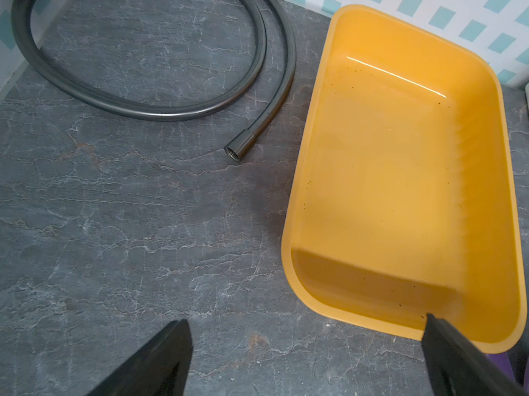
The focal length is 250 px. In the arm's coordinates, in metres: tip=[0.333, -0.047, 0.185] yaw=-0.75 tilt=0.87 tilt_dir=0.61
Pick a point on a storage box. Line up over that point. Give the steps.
Storage box: pixel (400, 177)
Spot straight below the gripper: (261, 315)
Error right in the image ≈ 0.175 m
Error up in the image ≈ 0.156 m
Image right, in the arm's axes = (cos(yaw), sin(yaw)) = (cos(-0.75), sin(-0.75)) = (0.732, -0.682)
Image up, in the arm's axes = (-sin(yaw), cos(yaw)) = (0.682, 0.732)
Move = error right * image right + error up * image up = 0.175 * (0.732, -0.682) + 0.156 * (0.682, 0.732) = (0.234, -0.005) m
Goal = tip + move = (0.333, -0.047) + (0.234, -0.005) = (0.567, -0.052) m
Length of the move = sqrt(0.234^2 + (-0.005)^2) = 0.234 m
Lined up before moving (within 0.02 m)? 0.234 >= 0.02, so no
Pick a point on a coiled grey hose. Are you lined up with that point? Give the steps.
Coiled grey hose: pixel (156, 51)
Spot straight below the gripper: (261, 315)
Error right in the image ≈ -0.148 m
Error up in the image ≈ 0.282 m
Image right, in the arm's axes = (cos(yaw), sin(yaw)) = (cos(-0.75), sin(-0.75)) = (0.732, -0.682)
Image up, in the arm's axes = (-sin(yaw), cos(yaw)) = (0.682, 0.732)
Move = error right * image right + error up * image up = -0.148 * (0.732, -0.682) + 0.282 * (0.682, 0.732) = (0.084, 0.307) m
Goal = tip + move = (0.333, -0.047) + (0.084, 0.307) = (0.417, 0.260) m
Length of the move = sqrt(0.084^2 + 0.307^2) = 0.318 m
Lined up (within 0.02 m)? 0.318 >= 0.02, so no
